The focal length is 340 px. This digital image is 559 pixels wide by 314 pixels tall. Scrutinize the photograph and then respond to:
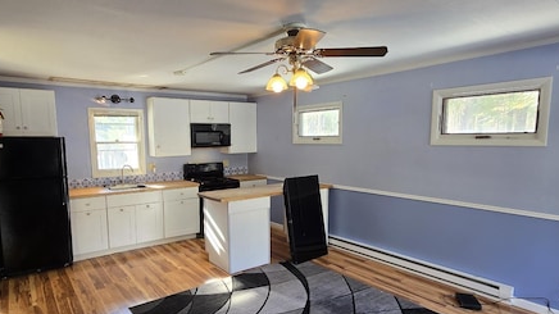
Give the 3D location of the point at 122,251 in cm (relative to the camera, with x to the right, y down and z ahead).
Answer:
(-217, 131, 434)

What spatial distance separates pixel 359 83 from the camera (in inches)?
176

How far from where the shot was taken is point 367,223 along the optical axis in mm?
4408

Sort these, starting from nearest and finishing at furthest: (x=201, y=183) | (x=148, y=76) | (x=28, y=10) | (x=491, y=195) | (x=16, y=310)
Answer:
(x=28, y=10) < (x=16, y=310) < (x=491, y=195) < (x=148, y=76) < (x=201, y=183)

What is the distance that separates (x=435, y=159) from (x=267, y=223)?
1982 millimetres

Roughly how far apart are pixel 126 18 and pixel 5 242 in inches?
116

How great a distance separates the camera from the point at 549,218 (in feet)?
10.1

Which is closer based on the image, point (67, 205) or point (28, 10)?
point (28, 10)

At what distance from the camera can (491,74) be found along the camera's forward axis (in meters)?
3.40

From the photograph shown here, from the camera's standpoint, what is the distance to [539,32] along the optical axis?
9.55 ft

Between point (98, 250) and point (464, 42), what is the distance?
4624 mm

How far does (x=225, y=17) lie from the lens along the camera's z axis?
87.8 inches

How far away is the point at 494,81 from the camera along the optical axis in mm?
3390

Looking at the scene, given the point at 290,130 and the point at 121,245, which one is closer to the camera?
the point at 121,245

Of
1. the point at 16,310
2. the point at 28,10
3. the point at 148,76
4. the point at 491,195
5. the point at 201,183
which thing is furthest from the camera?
the point at 201,183

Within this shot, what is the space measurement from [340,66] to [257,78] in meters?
1.09

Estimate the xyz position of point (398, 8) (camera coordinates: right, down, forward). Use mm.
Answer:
(731, -929, 2276)

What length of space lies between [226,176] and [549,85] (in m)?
4.43

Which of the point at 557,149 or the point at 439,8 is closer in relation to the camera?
the point at 439,8

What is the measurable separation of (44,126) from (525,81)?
5.05 meters

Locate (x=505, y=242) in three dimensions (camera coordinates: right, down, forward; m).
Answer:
(2.09, 0.82, 3.31)

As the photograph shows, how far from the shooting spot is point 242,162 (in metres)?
6.29

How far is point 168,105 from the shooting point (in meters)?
5.01
